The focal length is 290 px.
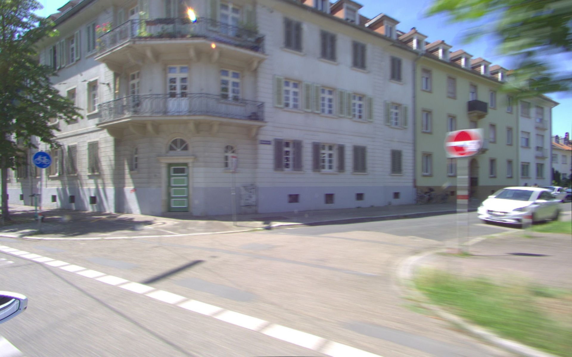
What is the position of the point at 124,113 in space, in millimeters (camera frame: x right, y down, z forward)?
(-7516, -3156, 13622)

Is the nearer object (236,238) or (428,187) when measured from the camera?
(236,238)

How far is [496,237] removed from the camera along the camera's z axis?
8462 mm

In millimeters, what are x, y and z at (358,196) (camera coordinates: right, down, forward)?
(4761, 813, 19188)

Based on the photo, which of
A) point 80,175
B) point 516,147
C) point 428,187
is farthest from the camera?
point 516,147

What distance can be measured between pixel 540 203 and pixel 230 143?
13425 millimetres

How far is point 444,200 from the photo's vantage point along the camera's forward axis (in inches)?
938

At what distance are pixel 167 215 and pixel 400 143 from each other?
650 inches

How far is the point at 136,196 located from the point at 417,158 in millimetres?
19284

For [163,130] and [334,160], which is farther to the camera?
[334,160]

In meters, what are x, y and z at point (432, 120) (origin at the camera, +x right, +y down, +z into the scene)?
(11.75, -4.92, 23.54)

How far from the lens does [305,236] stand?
9.26 metres

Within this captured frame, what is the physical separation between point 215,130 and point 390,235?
29.2ft

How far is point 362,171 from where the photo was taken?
19169mm

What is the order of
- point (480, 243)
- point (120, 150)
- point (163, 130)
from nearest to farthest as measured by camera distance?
point (480, 243) < point (163, 130) < point (120, 150)

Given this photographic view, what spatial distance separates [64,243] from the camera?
8529mm

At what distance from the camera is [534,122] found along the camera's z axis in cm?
3332

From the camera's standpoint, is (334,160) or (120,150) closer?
(120,150)

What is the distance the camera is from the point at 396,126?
2343cm

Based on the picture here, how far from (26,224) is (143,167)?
197 inches

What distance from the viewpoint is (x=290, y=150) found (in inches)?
652

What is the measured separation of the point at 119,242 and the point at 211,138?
22.4ft

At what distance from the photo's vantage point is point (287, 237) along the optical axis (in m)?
9.26
